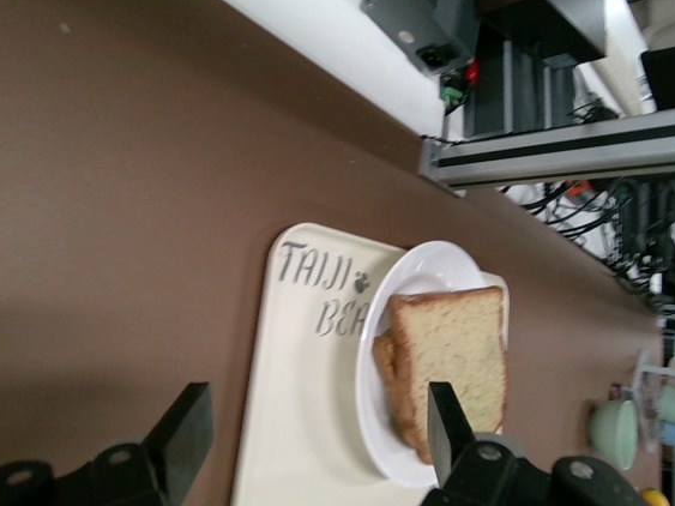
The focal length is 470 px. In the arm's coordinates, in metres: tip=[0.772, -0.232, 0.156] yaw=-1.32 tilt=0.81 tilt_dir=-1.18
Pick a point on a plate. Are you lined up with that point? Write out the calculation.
Plate: pixel (437, 266)
Where the gripper would land if lowered vertically: (139, 334)
Offset right in the picture: about 0.279 m
Offset up in the picture: about 0.021 m
Picture right, in the arm's axes = (cos(yaw), sin(yaw)) = (cos(-1.32), sin(-1.32)) = (0.248, -0.969)
Picture up, in the arm's axes = (-sin(yaw), cos(yaw)) = (0.969, 0.248)
Move = offset right * picture right + offset up * picture up = 0.279 * (0.248, -0.969) + 0.021 * (0.969, 0.248) = (0.090, -0.265) m
Goal = tip + move = (0.772, -0.232) + (0.090, -0.265) = (0.862, -0.497) m
Length of the move = sqrt(0.090^2 + (-0.265)^2) = 0.280 m
Lined up (within 0.02 m)? 0.280 >= 0.02, so no
